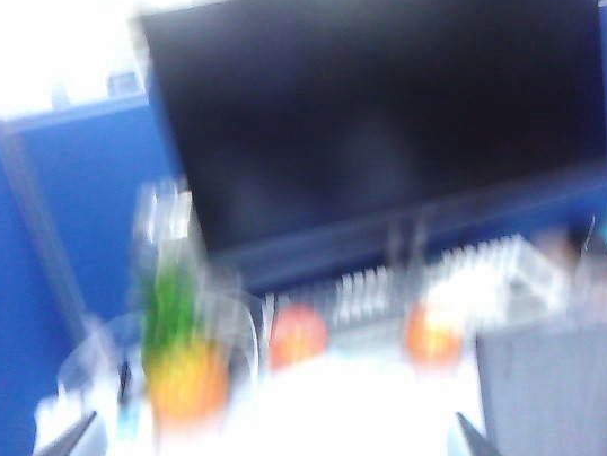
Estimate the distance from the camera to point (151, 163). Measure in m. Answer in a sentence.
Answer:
From the viewpoint of this photo, point (151, 163) is 0.761 meters away.
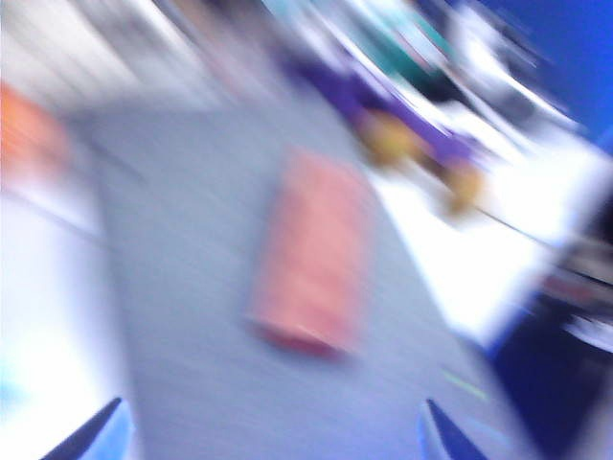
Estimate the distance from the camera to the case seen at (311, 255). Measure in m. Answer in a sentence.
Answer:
From the viewpoint of this photo, the case seen at (311, 255) is 0.334 meters away.
